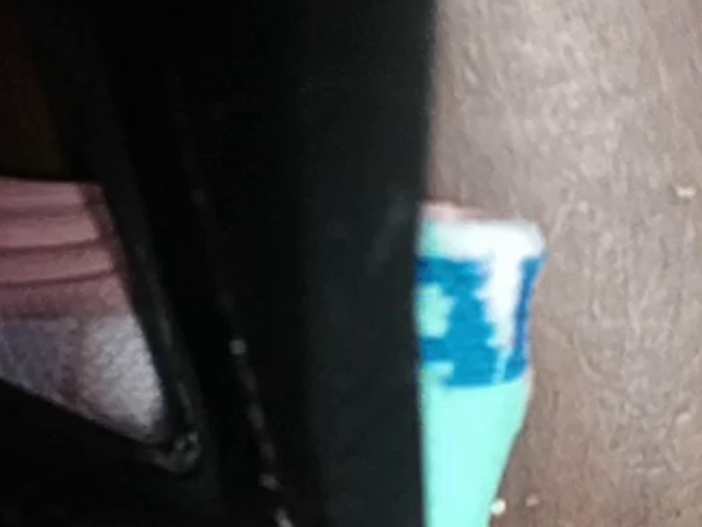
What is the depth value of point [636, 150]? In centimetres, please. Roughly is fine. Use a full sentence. The image puts point [636, 150] at a depth of 9 cm.
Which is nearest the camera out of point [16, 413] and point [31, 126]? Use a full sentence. Of point [16, 413] and point [31, 126], the shallower in depth is point [16, 413].
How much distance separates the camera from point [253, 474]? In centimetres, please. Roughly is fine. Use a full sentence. The range from the camera to point [253, 474] is 6 cm.
